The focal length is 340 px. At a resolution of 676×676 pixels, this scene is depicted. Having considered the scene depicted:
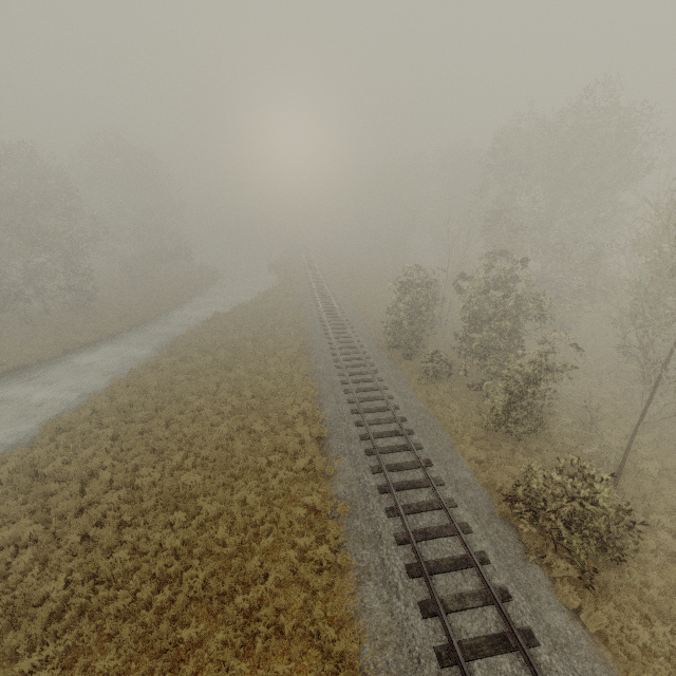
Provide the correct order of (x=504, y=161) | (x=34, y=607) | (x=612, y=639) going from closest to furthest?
(x=612, y=639), (x=34, y=607), (x=504, y=161)

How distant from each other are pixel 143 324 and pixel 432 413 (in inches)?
1076

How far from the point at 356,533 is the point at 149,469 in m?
8.76

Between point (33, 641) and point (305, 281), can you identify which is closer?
point (33, 641)

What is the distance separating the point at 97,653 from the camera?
335 inches

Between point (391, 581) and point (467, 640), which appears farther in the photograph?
point (391, 581)

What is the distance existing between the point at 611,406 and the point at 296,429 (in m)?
16.7

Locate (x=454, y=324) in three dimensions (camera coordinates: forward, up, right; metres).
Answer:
(30.41, 1.19, 10.50)

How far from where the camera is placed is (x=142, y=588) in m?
9.72

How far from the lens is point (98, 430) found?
1616 centimetres

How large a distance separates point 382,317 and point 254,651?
84.0 ft

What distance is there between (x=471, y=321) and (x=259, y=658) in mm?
15865

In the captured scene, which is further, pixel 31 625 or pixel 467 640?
pixel 31 625

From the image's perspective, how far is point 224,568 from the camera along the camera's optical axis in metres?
10.4

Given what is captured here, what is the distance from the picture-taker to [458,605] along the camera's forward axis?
8.77 metres

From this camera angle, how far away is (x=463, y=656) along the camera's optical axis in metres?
7.66

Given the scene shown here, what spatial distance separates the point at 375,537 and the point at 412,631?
8.75 ft

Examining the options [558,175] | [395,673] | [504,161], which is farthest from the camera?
[504,161]

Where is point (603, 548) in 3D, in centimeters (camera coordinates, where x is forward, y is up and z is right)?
(941, -587, 740)

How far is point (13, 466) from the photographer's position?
13.9m

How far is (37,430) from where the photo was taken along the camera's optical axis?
17.0m

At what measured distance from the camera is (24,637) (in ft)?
28.2
